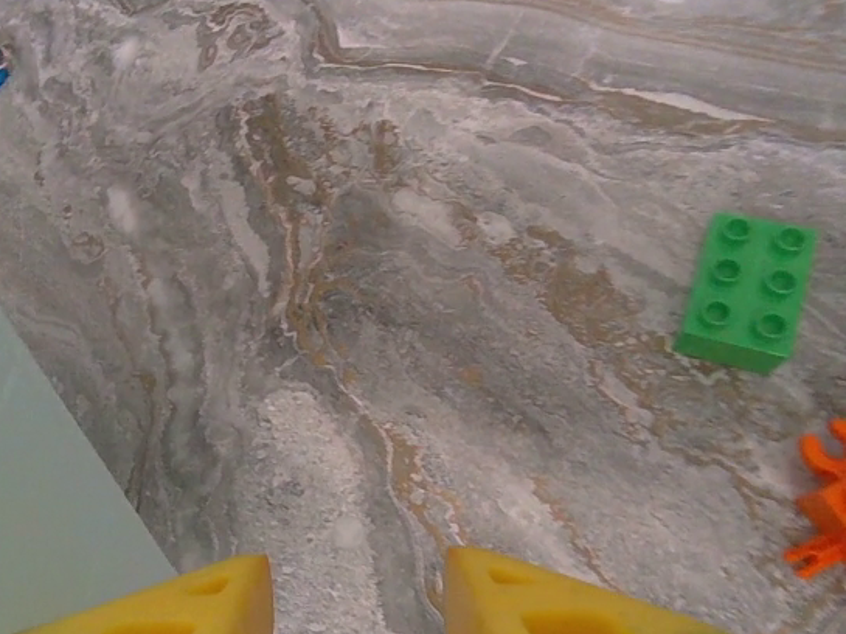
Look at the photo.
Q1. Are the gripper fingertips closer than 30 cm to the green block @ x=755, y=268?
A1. Yes

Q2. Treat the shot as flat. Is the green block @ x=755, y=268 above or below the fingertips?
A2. Above

